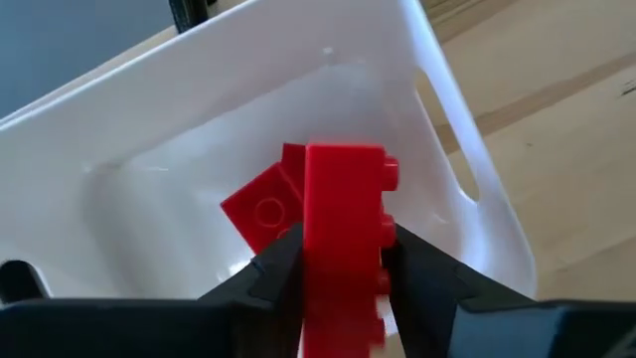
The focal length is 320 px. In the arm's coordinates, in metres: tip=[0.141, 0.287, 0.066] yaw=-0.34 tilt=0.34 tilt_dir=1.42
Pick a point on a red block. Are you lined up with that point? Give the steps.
Red block: pixel (342, 229)
Where the gripper would land: (350, 238)
Gap right in the picture ≈ -0.002 m
Gap up in the picture ≈ 0.007 m
Picture right, in the arm's axes = (cos(yaw), sin(yaw)) = (cos(-0.34), sin(-0.34)) = (0.943, -0.333)
Picture up, in the arm's axes = (-sin(yaw), cos(yaw)) = (0.333, 0.943)
Move = gap right * picture right + gap up * picture up = -0.002 * (0.943, -0.333) + 0.007 * (0.333, 0.943) = (0.000, 0.007) m
New position = tip + move = (0.141, 0.287) + (0.000, 0.007) = (0.141, 0.294) m
Distance to move = sqrt(0.000^2 + 0.007^2) = 0.007 m
Lined up (within 0.02 m)? 0.007 < 0.02, so yes
